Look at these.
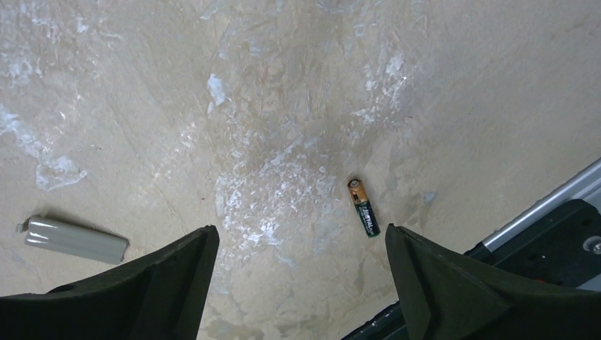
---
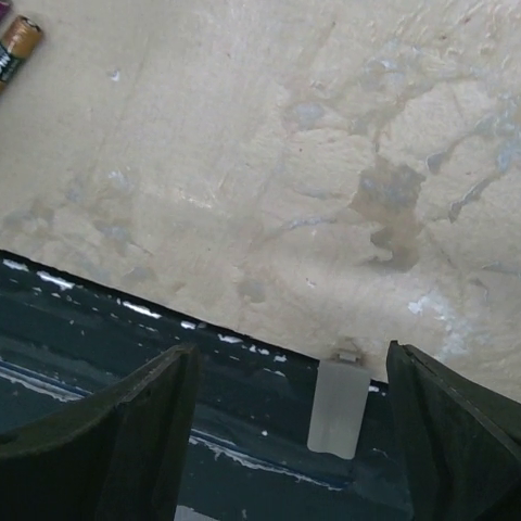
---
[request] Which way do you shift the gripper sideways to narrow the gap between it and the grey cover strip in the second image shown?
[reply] right
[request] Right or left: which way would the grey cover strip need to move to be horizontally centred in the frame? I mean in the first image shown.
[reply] right
